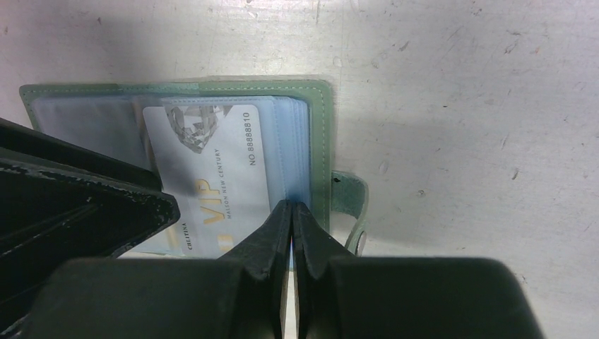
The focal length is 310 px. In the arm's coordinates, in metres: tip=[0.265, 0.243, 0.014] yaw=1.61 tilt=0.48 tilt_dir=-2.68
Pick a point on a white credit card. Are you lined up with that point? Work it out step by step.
White credit card: pixel (205, 137)
Where the gripper would land: (294, 199)
Gap right in the image ≈ -0.038 m
Gap up in the image ≈ 0.035 m
Image right, in the arm's axes = (cos(yaw), sin(yaw)) = (cos(1.61), sin(1.61)) = (-0.039, 0.999)
Image up, in the arm's axes = (-sin(yaw), cos(yaw)) = (-0.999, -0.039)
Move = gap right · image right + gap up · image up = -0.038 · (-0.039, 0.999) + 0.035 · (-0.999, -0.039) = (-0.033, -0.039) m
Goal = tip + move = (0.265, 0.243) + (-0.033, -0.039) = (0.232, 0.204) m
Distance to move = √((-0.033)² + (-0.039)²) = 0.051 m
Lined up (within 0.02 m)? 0.051 ≥ 0.02, so no
